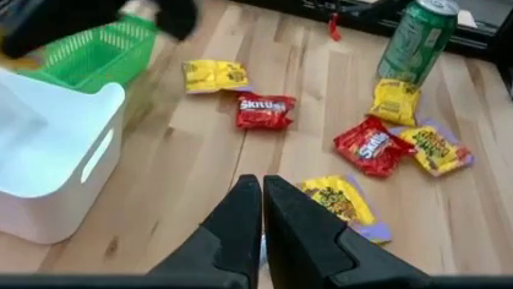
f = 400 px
1. For alignment with the red packet near <367, 145>, is a left correction of the hand required?
No.
2. After a 500 millimetres push forward along its pointing axis, is the end effector still shy of the red packet near <367, 145>?
No.
